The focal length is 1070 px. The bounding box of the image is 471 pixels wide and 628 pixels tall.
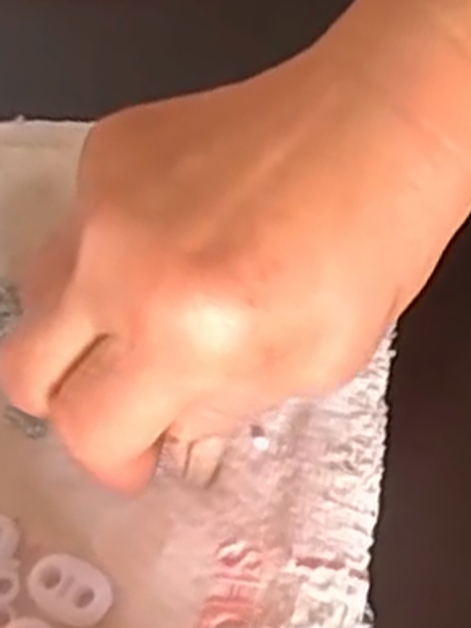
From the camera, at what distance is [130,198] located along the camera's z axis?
225 mm

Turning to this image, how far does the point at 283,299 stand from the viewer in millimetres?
218

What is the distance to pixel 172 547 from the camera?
0.281 meters

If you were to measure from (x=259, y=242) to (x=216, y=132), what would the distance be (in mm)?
34

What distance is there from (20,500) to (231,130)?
12.1 cm

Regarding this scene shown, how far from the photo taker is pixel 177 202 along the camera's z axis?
0.735 ft

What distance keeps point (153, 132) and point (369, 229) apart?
55 millimetres

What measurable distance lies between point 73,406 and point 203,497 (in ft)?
0.195

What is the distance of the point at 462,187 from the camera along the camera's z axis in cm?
23.4

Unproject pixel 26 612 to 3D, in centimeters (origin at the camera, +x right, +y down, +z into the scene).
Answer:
(-5.2, 7.4, 27.5)

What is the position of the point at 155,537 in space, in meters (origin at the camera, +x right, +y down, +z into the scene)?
(-0.021, 0.058, 0.283)

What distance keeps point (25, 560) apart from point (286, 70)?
0.141 meters

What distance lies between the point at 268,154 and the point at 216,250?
0.028 metres

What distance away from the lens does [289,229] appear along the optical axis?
22.0cm

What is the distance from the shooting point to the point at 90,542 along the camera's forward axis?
0.935 ft

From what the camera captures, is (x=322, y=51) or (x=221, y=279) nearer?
(x=221, y=279)

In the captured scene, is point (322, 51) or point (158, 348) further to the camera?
point (322, 51)

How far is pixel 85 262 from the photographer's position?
0.748 ft

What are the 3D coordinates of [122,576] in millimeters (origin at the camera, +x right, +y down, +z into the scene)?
(-28, 66, 279)

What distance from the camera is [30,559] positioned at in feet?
0.927
